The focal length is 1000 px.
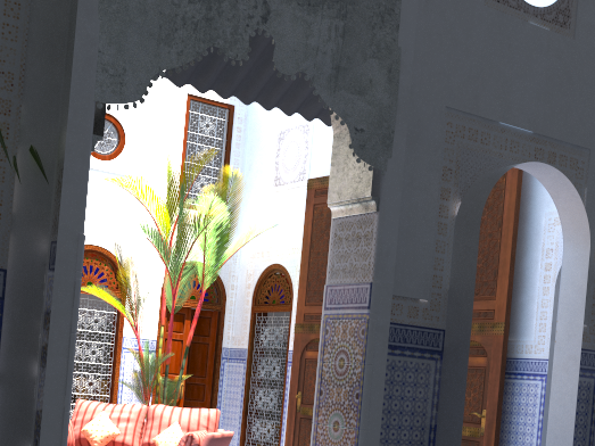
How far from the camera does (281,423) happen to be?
7922 mm

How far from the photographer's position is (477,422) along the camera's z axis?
600 cm

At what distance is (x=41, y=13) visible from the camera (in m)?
3.24

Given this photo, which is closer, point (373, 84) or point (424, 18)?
point (373, 84)

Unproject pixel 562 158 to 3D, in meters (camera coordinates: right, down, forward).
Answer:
(1.16, -0.27, 4.52)

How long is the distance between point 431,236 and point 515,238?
212 cm

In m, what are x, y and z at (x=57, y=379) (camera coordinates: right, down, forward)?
(-0.70, 0.45, 2.83)

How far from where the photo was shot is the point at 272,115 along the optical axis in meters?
8.80

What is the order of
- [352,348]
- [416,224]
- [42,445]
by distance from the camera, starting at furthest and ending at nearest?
[416,224] → [352,348] → [42,445]

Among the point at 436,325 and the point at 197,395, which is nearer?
the point at 436,325

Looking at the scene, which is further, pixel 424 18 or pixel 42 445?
pixel 424 18

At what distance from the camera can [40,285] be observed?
3.14 m

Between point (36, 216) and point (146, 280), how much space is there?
5283 mm

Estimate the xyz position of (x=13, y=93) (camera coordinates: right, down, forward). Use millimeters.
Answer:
(-877, -391, 3144)

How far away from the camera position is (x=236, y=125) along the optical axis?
29.6ft

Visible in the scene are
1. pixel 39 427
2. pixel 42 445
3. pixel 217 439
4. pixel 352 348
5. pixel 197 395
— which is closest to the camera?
pixel 42 445

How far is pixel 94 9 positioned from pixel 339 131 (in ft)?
3.63

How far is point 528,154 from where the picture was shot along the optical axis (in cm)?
440

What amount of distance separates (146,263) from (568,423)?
191 inches

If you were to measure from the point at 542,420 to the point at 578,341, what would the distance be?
1.54m

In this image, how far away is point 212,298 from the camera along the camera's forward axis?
28.7 feet

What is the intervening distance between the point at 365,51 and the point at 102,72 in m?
0.99

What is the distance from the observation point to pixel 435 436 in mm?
3990
